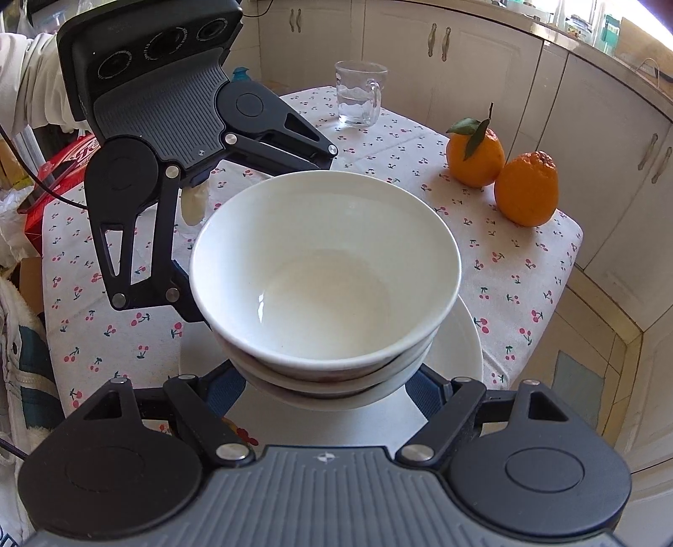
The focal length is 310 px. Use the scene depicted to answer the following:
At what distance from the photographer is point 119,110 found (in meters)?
0.118

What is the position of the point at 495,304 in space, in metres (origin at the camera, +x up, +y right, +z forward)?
(-0.014, 0.151, 0.251)

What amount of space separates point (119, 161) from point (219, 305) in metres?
0.097

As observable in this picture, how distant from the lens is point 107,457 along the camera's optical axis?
0.151 ft

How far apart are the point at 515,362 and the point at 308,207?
0.205m

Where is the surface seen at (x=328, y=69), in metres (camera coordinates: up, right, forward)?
(1.086, 0.015, 1.282)

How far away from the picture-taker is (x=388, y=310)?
0.138m

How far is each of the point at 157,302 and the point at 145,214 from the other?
23.0cm

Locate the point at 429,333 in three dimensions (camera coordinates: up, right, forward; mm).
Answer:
(-14, 32, 92)

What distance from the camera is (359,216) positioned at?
0.149 metres

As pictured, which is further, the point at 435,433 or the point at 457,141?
the point at 457,141

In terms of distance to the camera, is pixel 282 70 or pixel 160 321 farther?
pixel 282 70

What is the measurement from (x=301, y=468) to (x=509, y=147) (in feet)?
3.874

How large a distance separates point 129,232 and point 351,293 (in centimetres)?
11.2

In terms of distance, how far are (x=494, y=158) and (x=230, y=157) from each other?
30.3cm

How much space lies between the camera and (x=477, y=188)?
0.353m

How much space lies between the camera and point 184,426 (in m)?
0.069

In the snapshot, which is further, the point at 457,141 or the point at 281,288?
the point at 457,141

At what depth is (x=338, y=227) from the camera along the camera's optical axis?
0.496 feet

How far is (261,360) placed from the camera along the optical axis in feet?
0.302

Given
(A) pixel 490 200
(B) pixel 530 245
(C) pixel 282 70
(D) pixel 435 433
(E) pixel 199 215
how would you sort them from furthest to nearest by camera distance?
(C) pixel 282 70, (A) pixel 490 200, (B) pixel 530 245, (E) pixel 199 215, (D) pixel 435 433

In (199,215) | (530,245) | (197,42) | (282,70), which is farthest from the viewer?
(282,70)

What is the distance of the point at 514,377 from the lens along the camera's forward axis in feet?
0.706
